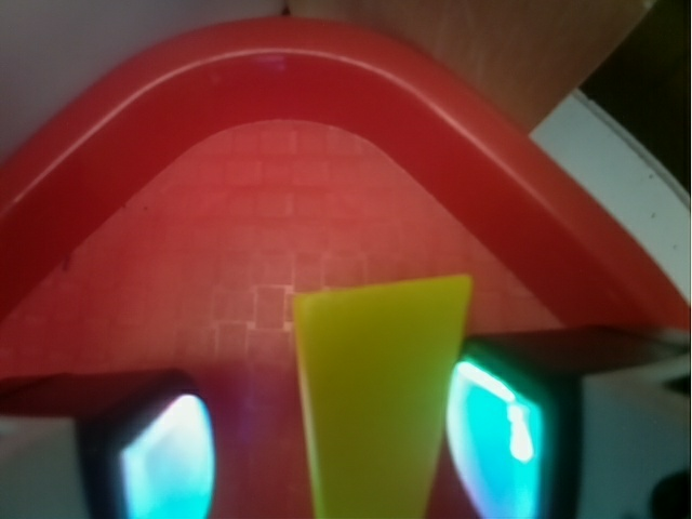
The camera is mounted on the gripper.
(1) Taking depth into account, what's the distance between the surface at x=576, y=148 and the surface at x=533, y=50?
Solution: 0.053 m
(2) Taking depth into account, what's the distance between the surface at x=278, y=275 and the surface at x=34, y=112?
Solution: 0.071 m
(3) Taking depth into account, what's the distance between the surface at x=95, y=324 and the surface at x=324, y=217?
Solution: 0.065 m
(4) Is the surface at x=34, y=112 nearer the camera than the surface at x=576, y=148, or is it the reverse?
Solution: the surface at x=34, y=112
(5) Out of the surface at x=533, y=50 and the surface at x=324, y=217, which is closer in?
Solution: the surface at x=533, y=50
